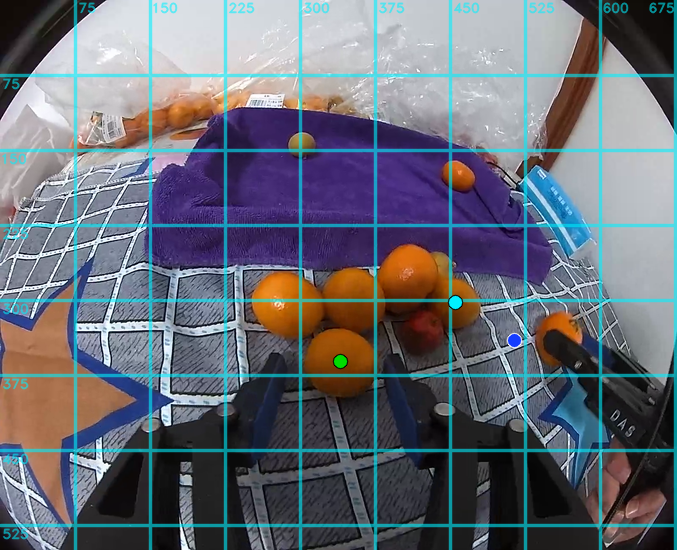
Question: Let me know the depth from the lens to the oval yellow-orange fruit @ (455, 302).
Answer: 14.3 centimeters

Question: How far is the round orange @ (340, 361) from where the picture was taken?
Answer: 10.8 centimeters

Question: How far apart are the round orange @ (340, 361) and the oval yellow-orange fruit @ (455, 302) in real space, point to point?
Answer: 8.1 centimeters

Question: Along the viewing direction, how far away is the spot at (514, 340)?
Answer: 16.5 centimeters

